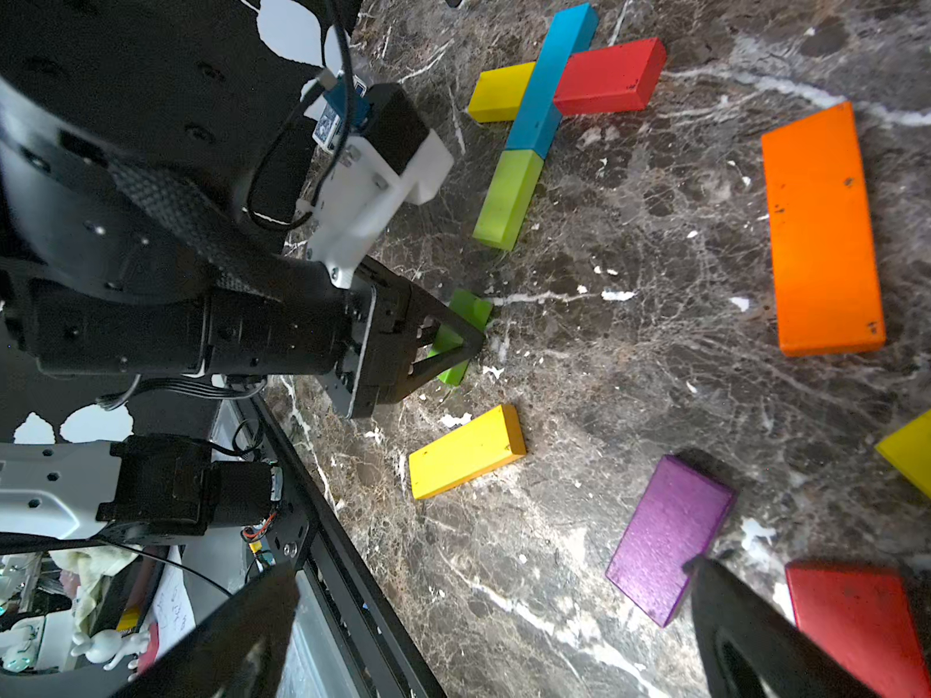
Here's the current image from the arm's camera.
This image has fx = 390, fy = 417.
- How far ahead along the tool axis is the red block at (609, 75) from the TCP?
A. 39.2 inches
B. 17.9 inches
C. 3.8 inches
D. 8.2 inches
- D. 8.2 inches
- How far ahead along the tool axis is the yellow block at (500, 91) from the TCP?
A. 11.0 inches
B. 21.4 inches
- A. 11.0 inches
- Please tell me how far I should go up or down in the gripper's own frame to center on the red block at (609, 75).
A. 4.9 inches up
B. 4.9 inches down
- A. 4.9 inches up
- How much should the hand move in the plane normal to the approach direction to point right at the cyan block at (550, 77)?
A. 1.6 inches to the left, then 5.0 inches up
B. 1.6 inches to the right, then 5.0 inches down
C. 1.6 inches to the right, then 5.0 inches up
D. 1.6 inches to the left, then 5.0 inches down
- C. 1.6 inches to the right, then 5.0 inches up
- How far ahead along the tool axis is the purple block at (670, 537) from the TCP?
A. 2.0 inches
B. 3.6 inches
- A. 2.0 inches
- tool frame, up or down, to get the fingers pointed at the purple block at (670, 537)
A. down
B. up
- A. down
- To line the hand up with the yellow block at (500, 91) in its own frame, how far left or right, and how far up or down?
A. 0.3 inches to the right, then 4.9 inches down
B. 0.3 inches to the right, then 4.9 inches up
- B. 0.3 inches to the right, then 4.9 inches up
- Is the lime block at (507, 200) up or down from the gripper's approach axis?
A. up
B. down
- A. up
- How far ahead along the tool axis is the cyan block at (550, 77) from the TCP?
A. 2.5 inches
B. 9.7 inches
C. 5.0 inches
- B. 9.7 inches
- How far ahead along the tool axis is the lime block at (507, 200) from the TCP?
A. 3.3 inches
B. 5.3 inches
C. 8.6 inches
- C. 8.6 inches
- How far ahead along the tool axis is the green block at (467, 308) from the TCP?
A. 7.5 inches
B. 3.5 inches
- A. 7.5 inches
